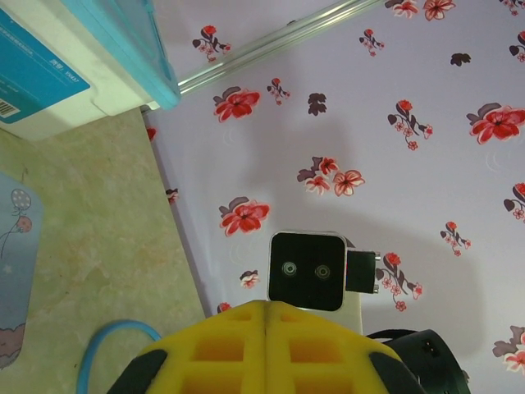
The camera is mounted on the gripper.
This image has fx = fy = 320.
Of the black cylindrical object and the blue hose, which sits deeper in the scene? blue hose
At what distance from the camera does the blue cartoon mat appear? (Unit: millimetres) 230
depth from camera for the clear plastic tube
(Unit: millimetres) 764
